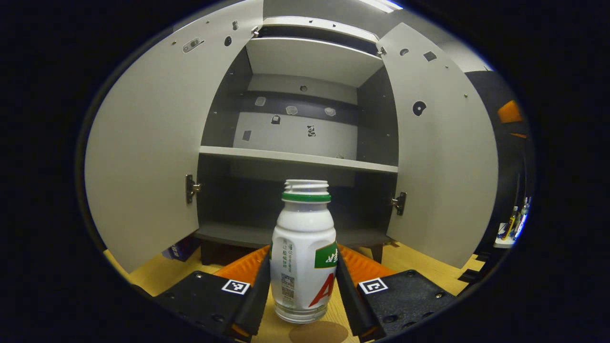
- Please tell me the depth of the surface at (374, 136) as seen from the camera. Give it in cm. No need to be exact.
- 46 cm.
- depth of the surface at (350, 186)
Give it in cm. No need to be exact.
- 54 cm.
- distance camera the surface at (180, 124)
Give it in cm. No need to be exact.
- 17 cm.
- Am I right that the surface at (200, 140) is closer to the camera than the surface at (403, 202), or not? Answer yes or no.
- Yes.
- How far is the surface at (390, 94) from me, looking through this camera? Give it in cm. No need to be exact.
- 35 cm.
